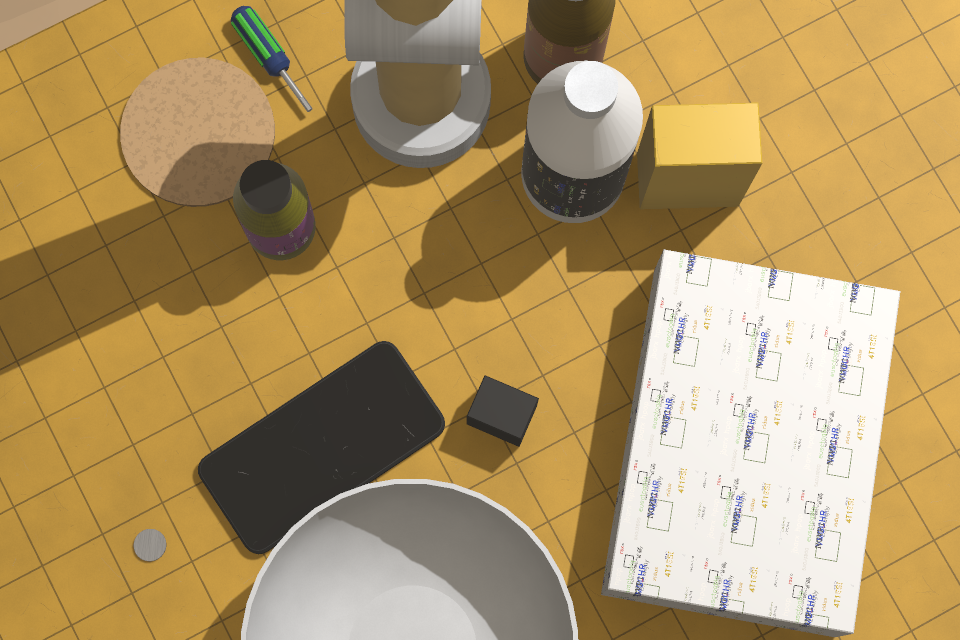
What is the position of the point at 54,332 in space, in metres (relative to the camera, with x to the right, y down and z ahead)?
(-0.270, 0.008, 1.195)

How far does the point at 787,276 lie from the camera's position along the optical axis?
1148 mm

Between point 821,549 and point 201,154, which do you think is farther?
point 201,154

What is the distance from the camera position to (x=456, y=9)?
40.14 inches

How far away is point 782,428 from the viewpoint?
3.704 ft

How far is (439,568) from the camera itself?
45.69 inches

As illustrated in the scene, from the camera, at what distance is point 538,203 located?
3.943 feet

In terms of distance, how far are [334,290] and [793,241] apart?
29.7 centimetres

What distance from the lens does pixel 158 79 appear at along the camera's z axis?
1.226 m

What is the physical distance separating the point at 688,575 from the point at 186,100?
44.4 cm

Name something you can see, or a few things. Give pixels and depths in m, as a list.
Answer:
- bottle [580, 140]: 1.079 m
- screwdriver [264, 47]: 1.217 m

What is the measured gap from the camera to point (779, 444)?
44.37 inches

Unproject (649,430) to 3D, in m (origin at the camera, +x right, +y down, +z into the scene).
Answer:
(0.102, 0.066, 1.128)

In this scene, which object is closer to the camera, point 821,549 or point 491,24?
point 821,549

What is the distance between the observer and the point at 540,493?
1178 mm

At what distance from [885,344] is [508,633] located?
0.289m

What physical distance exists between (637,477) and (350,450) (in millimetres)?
183
